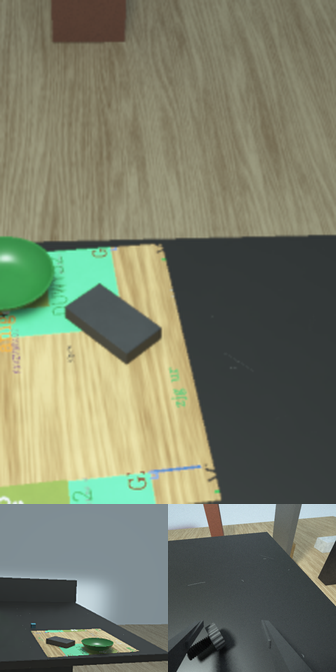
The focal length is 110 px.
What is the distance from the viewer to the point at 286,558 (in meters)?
0.28

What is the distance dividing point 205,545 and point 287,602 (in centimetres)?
32.0

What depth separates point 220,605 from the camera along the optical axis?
0.17m

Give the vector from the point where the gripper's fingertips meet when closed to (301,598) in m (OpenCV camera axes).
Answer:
(0.099, -0.020, 0.062)

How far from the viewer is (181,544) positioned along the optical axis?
37.4 centimetres

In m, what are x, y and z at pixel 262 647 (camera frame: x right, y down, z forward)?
(0.012, 0.068, 0.125)

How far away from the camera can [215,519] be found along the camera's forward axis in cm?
199.6

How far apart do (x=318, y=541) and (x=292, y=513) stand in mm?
1504

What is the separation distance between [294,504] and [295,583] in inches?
48.77

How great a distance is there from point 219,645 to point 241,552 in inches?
10.01

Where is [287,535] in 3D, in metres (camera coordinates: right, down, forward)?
(0.413, -0.620, 1.316)

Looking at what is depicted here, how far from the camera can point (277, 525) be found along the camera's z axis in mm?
1558

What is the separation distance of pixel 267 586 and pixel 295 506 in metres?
1.26

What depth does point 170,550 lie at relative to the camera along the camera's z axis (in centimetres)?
33.6

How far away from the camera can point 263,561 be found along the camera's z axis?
0.889ft

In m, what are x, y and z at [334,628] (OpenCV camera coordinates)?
(0.103, 0.051, 0.142)

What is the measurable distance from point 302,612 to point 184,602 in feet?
0.61

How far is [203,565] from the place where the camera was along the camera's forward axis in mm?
263

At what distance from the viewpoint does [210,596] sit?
7.31 inches
